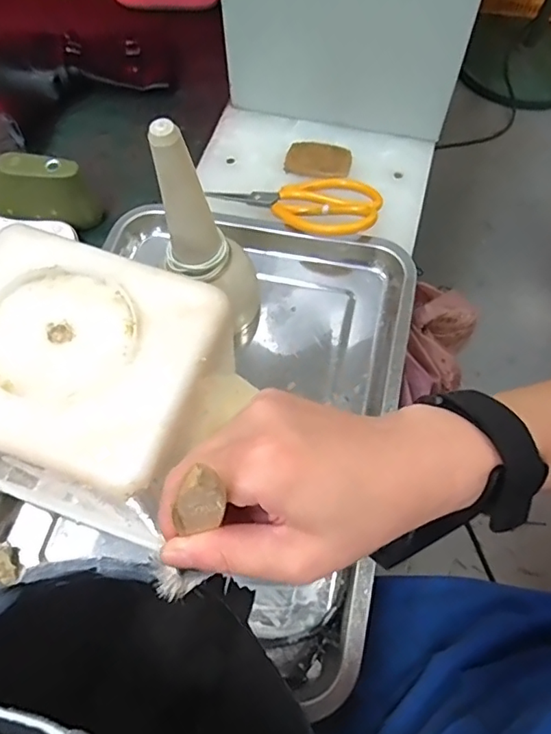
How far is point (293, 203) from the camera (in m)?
0.52
